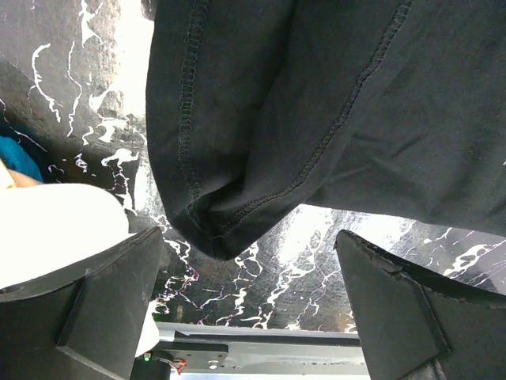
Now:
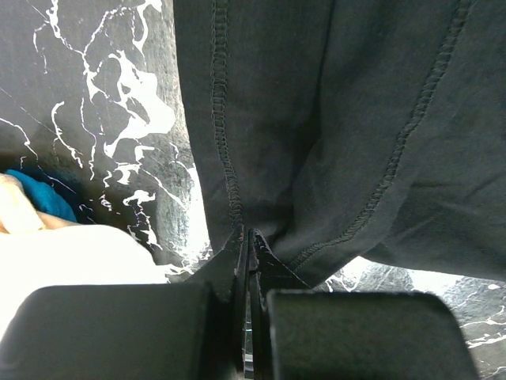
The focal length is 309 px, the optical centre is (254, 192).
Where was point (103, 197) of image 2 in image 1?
[80, 156]
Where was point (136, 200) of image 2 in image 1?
[116, 160]
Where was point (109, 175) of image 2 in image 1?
[90, 131]
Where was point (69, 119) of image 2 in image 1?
[52, 65]
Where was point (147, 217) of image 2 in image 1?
[126, 179]
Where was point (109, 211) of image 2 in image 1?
[83, 173]
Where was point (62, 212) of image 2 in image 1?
[30, 171]
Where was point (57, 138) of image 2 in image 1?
[34, 85]
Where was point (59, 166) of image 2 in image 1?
[31, 119]
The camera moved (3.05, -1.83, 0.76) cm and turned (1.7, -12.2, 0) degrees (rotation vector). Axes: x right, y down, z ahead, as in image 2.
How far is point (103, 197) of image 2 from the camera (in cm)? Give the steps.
Same point in image 1: (80, 156)
Lens distortion: small
With the camera's turn undone = (80, 156) rotated by (-1.7, 12.2, 0) degrees = (159, 168)
Disparity in x = 159 − 103 = 56 px
Pixels from centre = 159 − 254 = -95 px
Depth = (focal length × move right − pixels from centre × move ahead) ÷ disparity = (309 × 3.05 − (-95) × 0.76) ÷ 56 = (942.45 − (-72.2)) ÷ 56 = 1014.65 ÷ 56 = 18.1 cm
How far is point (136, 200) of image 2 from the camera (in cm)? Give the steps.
Same point in image 1: (116, 160)
Lens distortion: small
With the camera's turn undone = (116, 160) rotated by (-1.7, 12.2, 0) degrees = (189, 171)
Disparity in x = 189 − 136 = 53 px
Pixels from centre = 189 − 254 = -65 px
Depth = (focal length × move right − pixels from centre × move ahead) ÷ disparity = (309 × 3.05 − (-65) × 0.76) ÷ 53 = (942.45 − (-49.4)) ÷ 53 = 991.85 ÷ 53 = 18.7 cm
